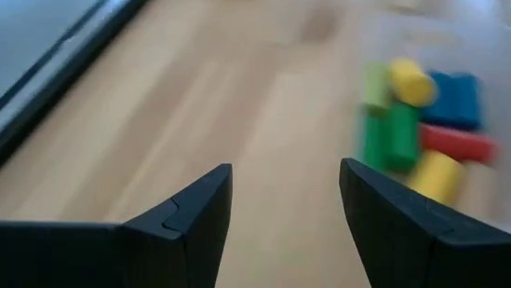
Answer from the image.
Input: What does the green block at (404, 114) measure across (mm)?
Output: That'd be about 26 mm.
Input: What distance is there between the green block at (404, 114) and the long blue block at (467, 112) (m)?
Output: Somewhere around 0.060 m.
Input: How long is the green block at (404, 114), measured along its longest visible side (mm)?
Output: 68 mm end to end.
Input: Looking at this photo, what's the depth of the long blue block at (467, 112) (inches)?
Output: Looks like 11.3 in.
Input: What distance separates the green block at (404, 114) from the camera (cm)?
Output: Depth: 28.9 cm.
